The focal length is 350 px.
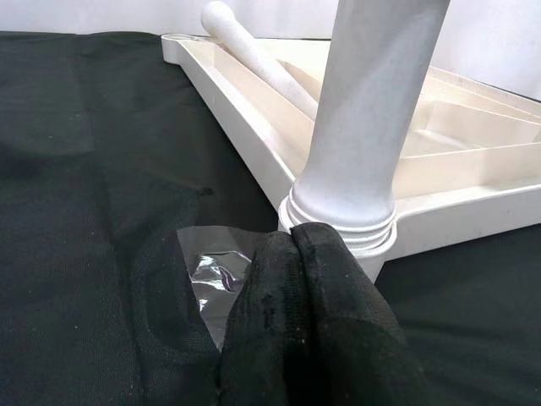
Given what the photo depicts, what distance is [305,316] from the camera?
0.063m

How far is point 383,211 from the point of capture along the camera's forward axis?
135 millimetres

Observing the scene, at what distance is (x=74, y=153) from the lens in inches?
9.68

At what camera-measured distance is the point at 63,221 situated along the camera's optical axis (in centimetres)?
18.8

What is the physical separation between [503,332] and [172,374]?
0.156 meters

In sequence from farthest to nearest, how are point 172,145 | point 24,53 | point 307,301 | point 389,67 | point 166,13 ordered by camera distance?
point 166,13, point 24,53, point 172,145, point 389,67, point 307,301

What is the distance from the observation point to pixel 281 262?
74mm

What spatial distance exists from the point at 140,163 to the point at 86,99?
14.2 centimetres

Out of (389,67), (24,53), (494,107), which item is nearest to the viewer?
(389,67)

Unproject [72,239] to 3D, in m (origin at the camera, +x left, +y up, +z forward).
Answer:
(0.104, -0.020, 0.178)

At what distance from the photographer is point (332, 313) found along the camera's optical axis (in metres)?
0.060

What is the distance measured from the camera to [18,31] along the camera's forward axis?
0.490 metres

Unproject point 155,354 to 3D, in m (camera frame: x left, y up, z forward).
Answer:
(0.046, -0.059, 0.132)

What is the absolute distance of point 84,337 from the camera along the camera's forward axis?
0.135 m

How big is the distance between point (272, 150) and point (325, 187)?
0.207 feet

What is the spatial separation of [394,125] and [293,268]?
0.071 m

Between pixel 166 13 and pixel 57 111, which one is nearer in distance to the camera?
pixel 57 111

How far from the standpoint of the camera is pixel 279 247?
80 millimetres

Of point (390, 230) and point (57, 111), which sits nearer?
point (390, 230)

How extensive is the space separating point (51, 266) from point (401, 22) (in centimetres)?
17.8

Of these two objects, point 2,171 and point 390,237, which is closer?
point 390,237

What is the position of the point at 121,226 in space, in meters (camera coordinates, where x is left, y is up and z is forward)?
(0.084, -0.013, 0.190)

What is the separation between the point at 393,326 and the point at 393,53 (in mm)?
84
